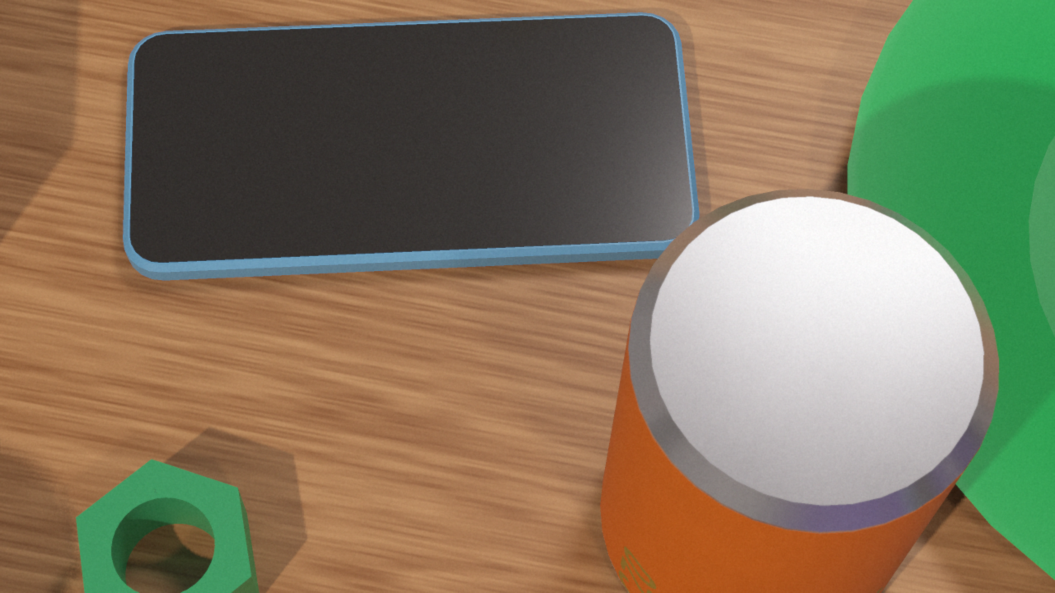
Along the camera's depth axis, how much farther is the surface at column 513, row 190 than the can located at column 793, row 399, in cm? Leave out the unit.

13.2

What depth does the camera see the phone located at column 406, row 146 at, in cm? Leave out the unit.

52.0

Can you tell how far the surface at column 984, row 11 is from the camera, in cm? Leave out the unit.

53.3

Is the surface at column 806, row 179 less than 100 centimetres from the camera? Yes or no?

yes

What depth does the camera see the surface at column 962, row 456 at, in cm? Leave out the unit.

38.2

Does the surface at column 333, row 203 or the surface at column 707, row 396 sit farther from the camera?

surface at column 333, row 203

